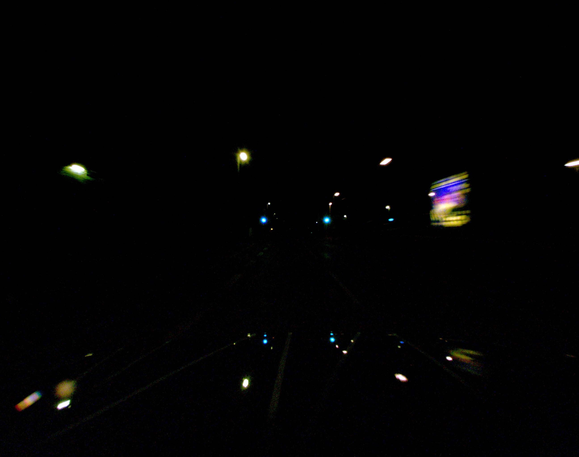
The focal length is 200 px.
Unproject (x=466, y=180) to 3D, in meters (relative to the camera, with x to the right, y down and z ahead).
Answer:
(4.82, -1.36, 5.56)

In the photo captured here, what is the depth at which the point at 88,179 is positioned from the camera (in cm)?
1706

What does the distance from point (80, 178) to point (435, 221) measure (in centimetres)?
2418

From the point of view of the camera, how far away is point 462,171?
5699 mm

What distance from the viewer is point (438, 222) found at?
667cm

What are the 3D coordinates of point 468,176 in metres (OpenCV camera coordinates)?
(4.86, -1.47, 5.55)

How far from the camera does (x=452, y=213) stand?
20.0ft

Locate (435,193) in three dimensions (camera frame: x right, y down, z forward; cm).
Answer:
(486, -127, 683)

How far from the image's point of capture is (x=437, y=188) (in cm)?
674

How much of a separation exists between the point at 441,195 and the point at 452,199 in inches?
18.7

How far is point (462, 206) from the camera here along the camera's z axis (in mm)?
5696

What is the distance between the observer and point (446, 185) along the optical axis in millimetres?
6317

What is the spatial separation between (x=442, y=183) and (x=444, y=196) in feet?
1.39

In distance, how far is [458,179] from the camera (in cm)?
590

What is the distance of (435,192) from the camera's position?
6.78 meters
